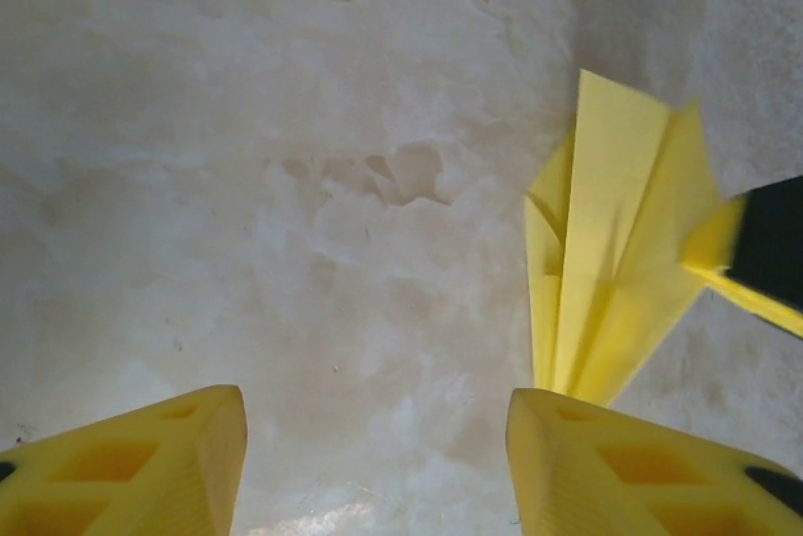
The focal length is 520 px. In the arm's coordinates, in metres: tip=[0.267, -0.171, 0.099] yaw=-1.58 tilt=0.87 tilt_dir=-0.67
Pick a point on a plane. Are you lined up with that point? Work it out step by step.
Plane: at (612, 259)
Going straight down, the gripper lands at: (214, 375)
Error right in the picture ≈ 0.195 m
Error up in the picture ≈ 0.050 m
Picture right, in the arm's axes = (cos(yaw), sin(yaw)) = (cos(-1.58), sin(-1.58)) = (-0.009, -1.000)
Picture up, in the arm's axes = (-sin(yaw), cos(yaw)) = (1.000, -0.009)
Move = error right * picture right + error up * picture up = 0.195 * (-0.009, -1.000) + 0.050 * (1.000, -0.009) = (0.048, -0.195) m
Goal = tip + move = (0.267, -0.171) + (0.048, -0.195) = (0.315, -0.366) m
Length of the move = sqrt(0.048^2 + (-0.195)^2) = 0.201 m
Lined up (within 0.02 m)? 0.201 >= 0.02, so no
